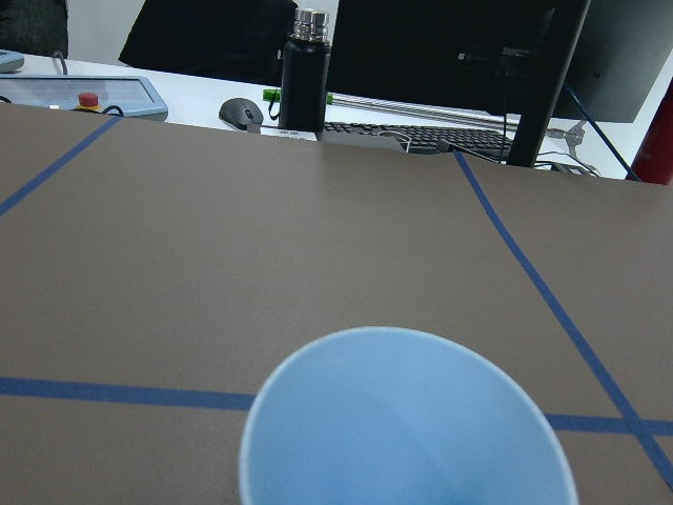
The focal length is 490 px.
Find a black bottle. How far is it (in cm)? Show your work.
Location: (305, 67)
Edges: (283, 70), (327, 74)
Span in the image = sqrt((327 - 283)**2 + (74 - 70)**2) = 44 px
Actual span ~ 6.2 cm
Depth = focal length * actual span / span in the image = 490 * 6.2 / 44 = 69.0 cm
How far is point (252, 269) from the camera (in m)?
0.328
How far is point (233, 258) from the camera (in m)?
0.335
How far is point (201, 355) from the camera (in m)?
0.255
